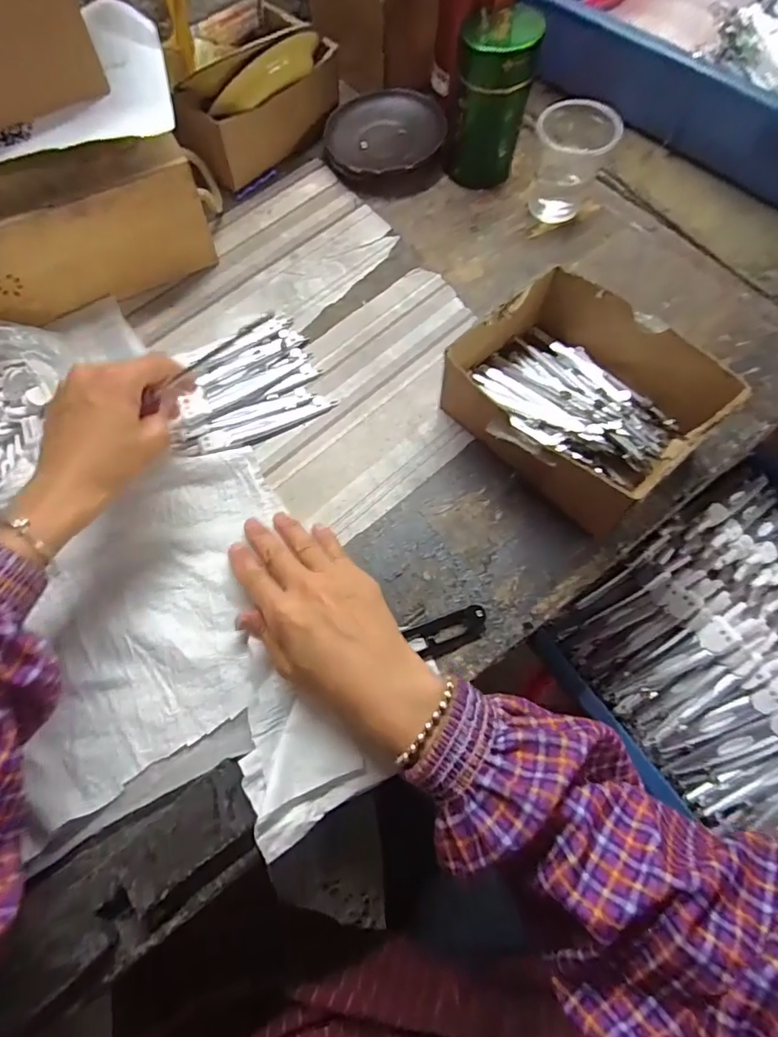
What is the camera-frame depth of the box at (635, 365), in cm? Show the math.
Edges: (495, 312), (678, 467)
True size across the view ≈ 17.5 cm
Apparent size = √((678 - 495)² + (467 - 312)²) = 240 px
Focal length ≈ 540 px
Distance = focal length × true size / apparent size = 540 × 17.5 / 240 = 39.4 cm
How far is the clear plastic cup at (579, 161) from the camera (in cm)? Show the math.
Edges: (599, 101), (532, 216)
True size across the view ≈ 11.8 cm
Apparent size = √((599 - 532)² + (216 - 101)²) = 133 px
Distance = focal length × true size / apparent size = 540 × 11.8 / 133 = 47.9 cm
